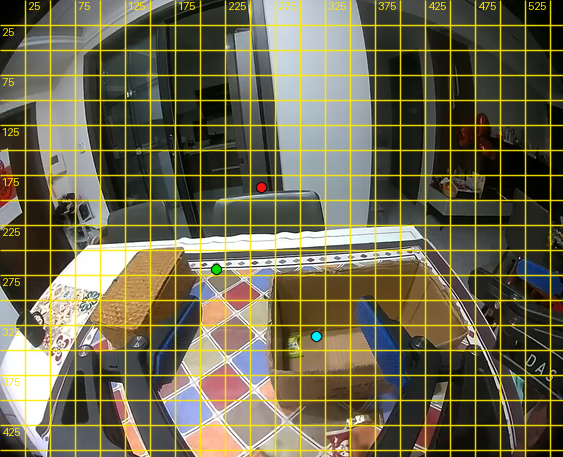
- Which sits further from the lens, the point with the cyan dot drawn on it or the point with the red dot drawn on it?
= point with the red dot drawn on it
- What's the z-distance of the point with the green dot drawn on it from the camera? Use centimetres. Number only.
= 55.6
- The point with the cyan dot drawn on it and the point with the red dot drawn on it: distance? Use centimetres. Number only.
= 132.1
